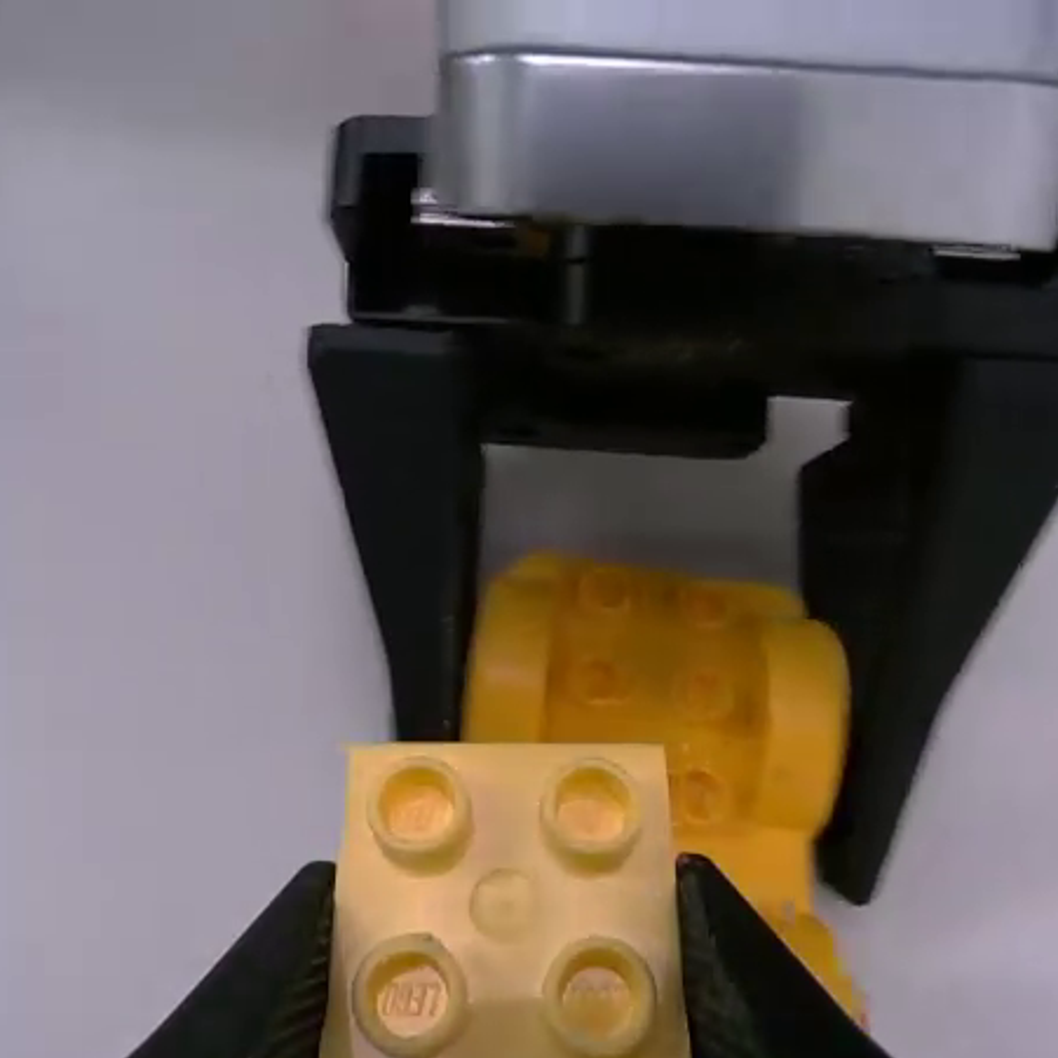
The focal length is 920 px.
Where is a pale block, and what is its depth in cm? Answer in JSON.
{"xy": [503, 986], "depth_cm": 8.1}
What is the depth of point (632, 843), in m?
0.09
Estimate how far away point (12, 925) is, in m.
0.15
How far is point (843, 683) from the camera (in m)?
0.13
